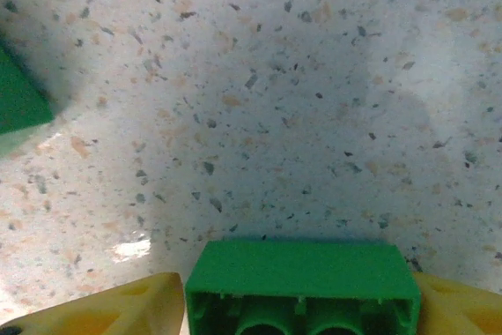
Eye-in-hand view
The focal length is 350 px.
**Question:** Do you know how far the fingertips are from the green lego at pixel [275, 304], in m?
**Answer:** about 0.017 m

